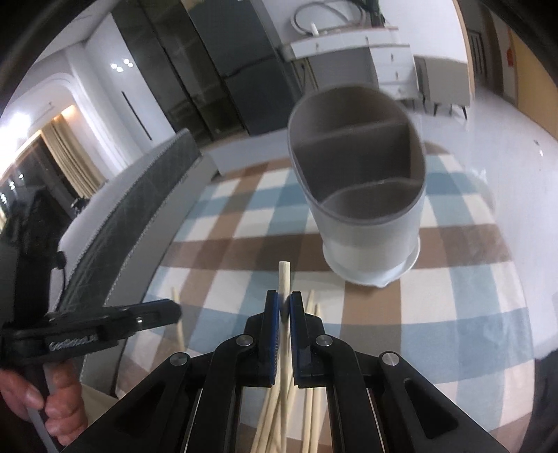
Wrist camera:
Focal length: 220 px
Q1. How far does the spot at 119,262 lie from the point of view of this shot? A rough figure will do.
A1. 25 inches

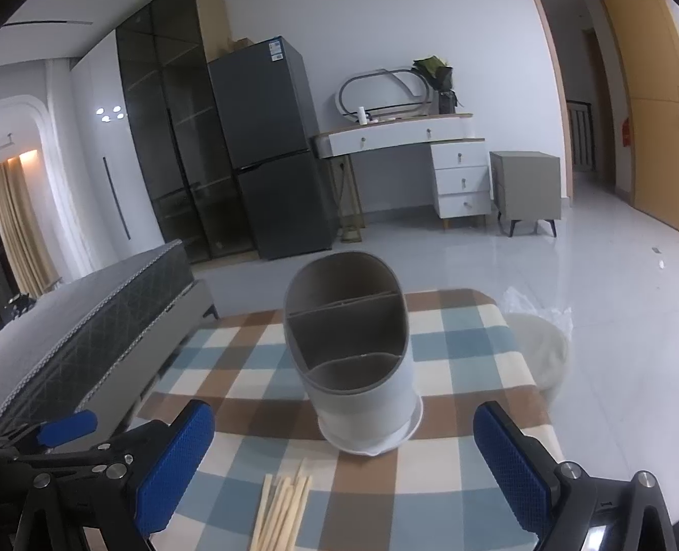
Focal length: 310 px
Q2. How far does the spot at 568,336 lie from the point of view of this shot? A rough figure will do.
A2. 31 inches

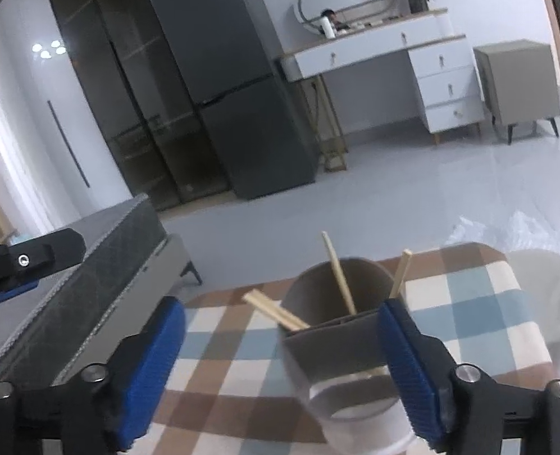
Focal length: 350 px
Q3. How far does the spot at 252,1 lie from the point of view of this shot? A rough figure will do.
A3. 63 inches

